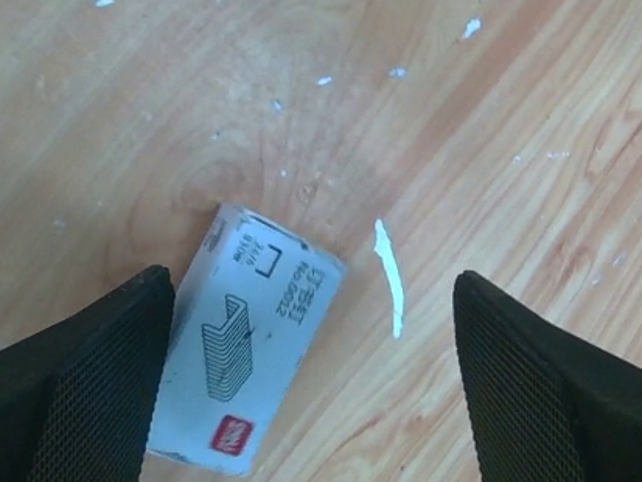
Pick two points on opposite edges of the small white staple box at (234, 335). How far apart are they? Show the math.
True span ≈ 5.6 cm
Opposite edges: (175, 459), (286, 230)
Span in the image = √((286 − 175)² + (459 − 230)²) = 254 px
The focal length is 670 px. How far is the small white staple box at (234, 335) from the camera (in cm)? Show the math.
Distance = focal length × true span ÷ span in the image = 670 × 5.6 ÷ 254 = 14.8 cm
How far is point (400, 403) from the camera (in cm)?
19.0
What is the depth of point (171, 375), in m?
0.143
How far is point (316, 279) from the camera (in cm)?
15.5
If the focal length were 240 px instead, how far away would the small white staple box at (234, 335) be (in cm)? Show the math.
Distance = focal length × true span ÷ span in the image = 240 × 5.6 ÷ 254 = 5.3 cm
